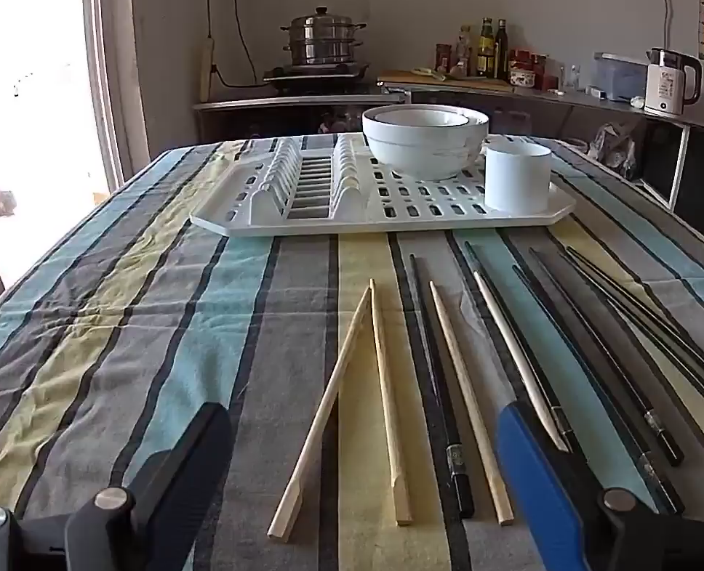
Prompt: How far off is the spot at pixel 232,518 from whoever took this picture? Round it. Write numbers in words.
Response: seventeen centimetres

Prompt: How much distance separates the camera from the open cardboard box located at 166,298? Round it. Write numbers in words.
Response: open cardboard box not found

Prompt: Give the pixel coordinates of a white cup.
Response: 516,179

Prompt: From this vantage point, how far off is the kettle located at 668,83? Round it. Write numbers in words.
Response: one hundred ten centimetres

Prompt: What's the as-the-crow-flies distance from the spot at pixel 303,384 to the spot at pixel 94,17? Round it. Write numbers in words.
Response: one hundred thirty-four centimetres

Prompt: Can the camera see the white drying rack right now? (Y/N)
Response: Y

